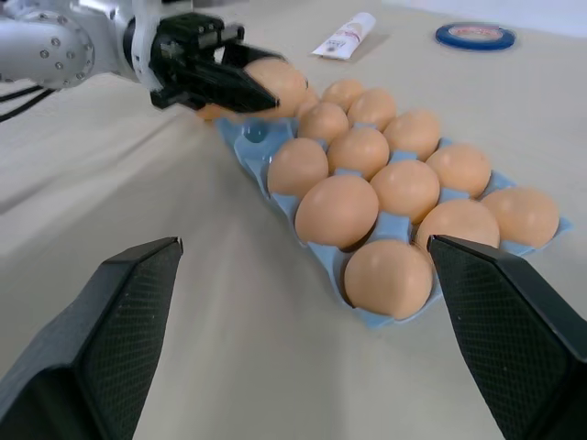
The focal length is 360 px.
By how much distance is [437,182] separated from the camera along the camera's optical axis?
0.218 meters

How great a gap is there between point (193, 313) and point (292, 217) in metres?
0.080

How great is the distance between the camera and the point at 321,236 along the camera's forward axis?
20.5 centimetres

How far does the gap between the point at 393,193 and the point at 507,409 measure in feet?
0.520

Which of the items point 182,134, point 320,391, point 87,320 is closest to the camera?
point 87,320

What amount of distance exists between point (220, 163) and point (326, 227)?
0.152 meters

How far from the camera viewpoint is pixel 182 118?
1.276ft

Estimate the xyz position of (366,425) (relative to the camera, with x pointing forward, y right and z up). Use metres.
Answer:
(0.155, 0.034, -0.091)

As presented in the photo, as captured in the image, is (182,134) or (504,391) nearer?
(504,391)

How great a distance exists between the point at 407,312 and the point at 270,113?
16.9cm

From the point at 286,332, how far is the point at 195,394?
0.054 meters

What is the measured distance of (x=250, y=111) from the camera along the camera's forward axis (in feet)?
0.805

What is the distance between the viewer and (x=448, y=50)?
0.536m

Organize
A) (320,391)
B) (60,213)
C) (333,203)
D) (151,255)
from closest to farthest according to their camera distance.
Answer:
1. (151,255)
2. (320,391)
3. (333,203)
4. (60,213)

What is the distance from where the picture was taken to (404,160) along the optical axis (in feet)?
0.744

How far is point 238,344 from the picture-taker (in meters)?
0.189

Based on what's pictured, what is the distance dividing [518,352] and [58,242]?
0.279 m

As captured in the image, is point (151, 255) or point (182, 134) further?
point (182, 134)

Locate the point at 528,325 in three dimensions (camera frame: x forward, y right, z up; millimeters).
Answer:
(63, 43, -19)

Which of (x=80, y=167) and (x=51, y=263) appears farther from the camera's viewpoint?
(x=80, y=167)

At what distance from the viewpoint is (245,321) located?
0.200 meters

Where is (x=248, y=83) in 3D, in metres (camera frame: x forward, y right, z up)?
(0.234, -0.026, 0.087)

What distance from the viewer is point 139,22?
0.256 meters
